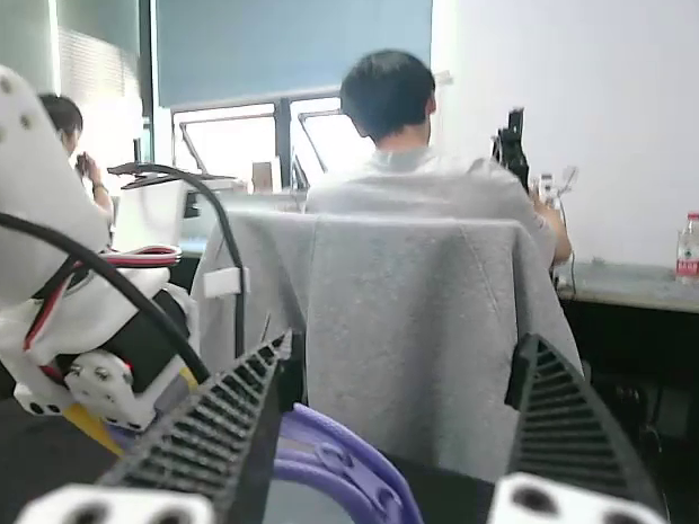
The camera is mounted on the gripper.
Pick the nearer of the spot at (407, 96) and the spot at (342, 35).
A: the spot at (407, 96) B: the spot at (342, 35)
A
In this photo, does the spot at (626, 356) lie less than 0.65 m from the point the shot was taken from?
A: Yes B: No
B
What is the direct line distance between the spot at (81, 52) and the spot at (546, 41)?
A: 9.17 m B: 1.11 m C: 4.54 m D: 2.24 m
D
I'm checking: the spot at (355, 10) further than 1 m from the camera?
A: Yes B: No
A
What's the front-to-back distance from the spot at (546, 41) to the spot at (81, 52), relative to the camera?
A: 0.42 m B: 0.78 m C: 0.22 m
B
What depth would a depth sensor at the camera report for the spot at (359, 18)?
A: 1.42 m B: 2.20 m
B
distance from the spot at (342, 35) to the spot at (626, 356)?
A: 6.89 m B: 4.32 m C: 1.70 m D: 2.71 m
C
